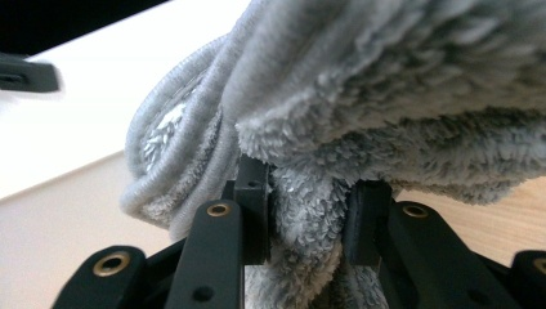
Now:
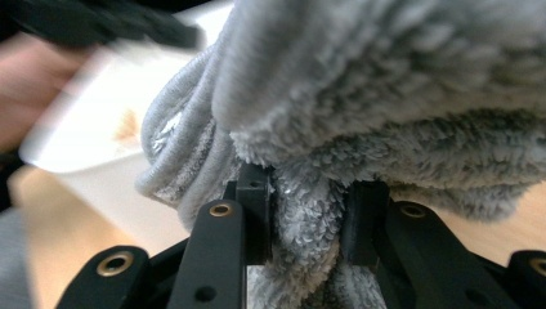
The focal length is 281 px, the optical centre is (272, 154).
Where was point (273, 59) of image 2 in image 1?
moved
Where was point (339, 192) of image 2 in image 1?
moved
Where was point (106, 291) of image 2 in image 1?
on the gripper
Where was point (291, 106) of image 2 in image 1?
moved
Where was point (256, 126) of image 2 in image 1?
moved
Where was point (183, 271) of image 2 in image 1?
on the gripper
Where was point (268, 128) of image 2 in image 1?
moved
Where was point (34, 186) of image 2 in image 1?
out of view
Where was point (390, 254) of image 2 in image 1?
on the gripper
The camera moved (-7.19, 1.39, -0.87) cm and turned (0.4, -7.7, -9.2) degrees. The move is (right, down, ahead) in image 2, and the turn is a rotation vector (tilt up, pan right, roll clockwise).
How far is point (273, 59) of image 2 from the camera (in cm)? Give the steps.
Same point in image 1: it moved, so can't triangulate
Depth ≈ 6.1 cm
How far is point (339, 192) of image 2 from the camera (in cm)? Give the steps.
Same point in image 1: it moved, so can't triangulate
Depth ≈ 8.0 cm
